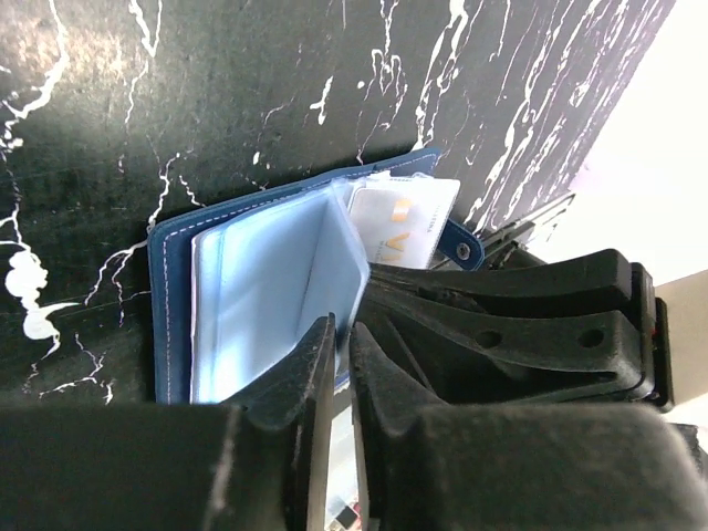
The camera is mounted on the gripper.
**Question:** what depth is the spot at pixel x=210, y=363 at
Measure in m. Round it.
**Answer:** 0.16 m.

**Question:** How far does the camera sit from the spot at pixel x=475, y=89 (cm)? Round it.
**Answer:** 23 cm.

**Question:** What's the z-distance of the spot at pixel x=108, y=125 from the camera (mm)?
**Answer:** 98 mm.

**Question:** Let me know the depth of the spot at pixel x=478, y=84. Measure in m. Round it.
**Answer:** 0.23 m.

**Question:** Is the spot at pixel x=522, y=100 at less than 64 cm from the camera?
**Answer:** Yes.

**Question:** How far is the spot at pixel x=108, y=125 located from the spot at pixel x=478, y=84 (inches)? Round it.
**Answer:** 8 in.

